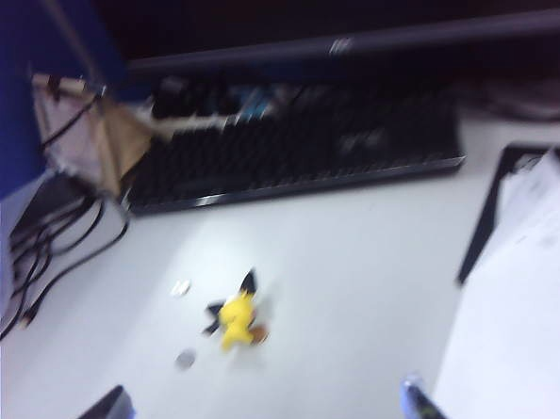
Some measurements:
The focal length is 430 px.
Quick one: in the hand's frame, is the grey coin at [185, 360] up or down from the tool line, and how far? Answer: 24.8 cm down
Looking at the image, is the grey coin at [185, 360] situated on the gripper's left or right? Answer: left
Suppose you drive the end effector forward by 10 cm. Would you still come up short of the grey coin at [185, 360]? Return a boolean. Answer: true
